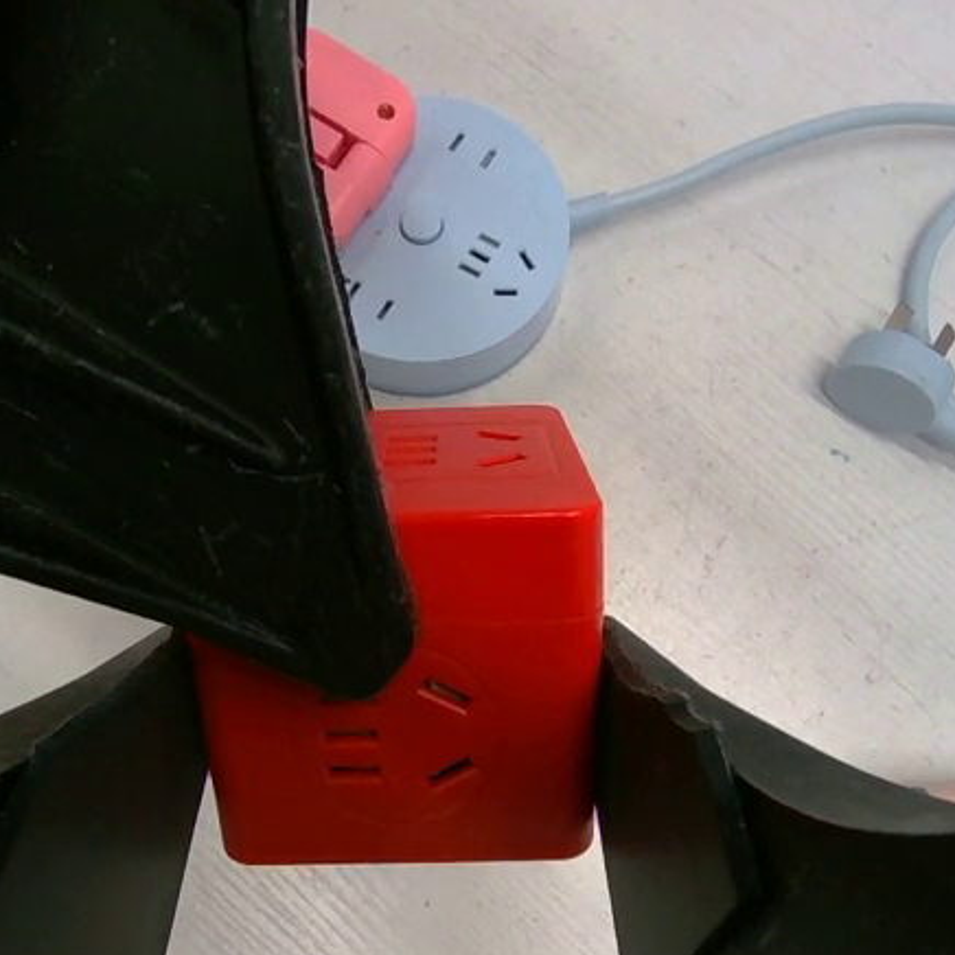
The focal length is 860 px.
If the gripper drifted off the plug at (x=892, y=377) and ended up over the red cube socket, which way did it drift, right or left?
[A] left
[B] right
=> A
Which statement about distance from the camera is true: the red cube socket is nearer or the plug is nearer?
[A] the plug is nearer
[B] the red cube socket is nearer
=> B
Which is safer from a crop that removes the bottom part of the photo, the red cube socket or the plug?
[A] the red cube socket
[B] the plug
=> B
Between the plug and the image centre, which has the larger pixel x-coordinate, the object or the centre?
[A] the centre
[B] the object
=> B
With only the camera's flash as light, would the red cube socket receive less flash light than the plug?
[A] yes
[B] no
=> B
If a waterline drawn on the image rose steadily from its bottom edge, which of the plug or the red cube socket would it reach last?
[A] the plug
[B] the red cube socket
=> A
